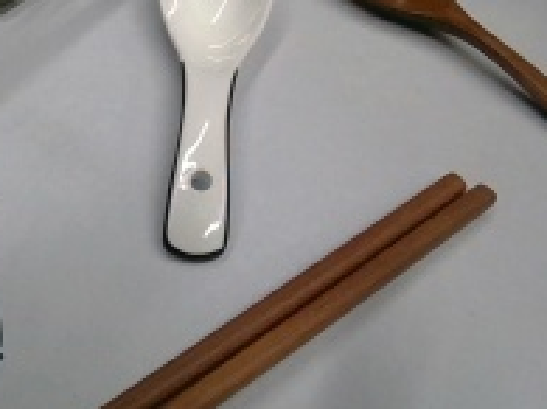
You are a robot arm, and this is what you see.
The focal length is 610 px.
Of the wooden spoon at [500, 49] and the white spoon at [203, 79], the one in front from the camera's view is the white spoon.
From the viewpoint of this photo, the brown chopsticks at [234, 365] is 0.140 metres away.
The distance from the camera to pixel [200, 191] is 0.166 metres.
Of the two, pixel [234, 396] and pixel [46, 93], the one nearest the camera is pixel [234, 396].
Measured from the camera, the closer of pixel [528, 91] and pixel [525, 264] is pixel [525, 264].
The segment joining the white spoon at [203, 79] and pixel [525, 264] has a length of 0.111 metres.
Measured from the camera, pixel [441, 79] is 0.230 metres away.
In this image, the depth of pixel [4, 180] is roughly 0.168 metres.
